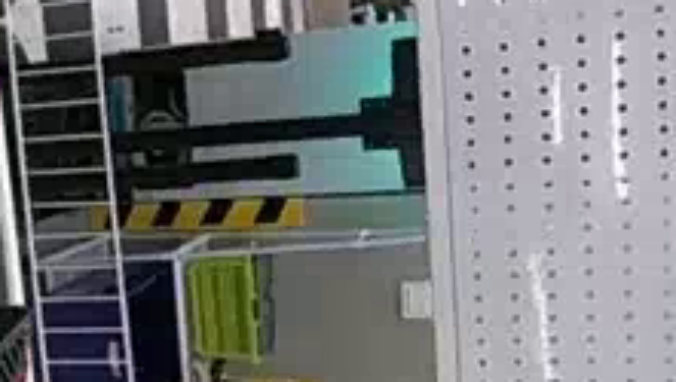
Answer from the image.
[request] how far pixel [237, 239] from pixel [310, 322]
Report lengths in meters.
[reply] Approx. 0.38m
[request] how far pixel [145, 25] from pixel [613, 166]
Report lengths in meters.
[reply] Approx. 2.28m
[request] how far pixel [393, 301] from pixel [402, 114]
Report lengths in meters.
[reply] Approx. 1.00m
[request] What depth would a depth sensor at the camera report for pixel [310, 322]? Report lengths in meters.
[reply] Approx. 2.28m
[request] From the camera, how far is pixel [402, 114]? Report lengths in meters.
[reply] Approx. 1.37m
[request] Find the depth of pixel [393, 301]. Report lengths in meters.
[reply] Approx. 2.22m
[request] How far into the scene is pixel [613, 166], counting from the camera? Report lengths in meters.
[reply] Approx. 0.46m
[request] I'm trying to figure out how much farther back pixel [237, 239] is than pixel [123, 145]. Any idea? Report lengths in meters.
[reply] Approx. 0.71m
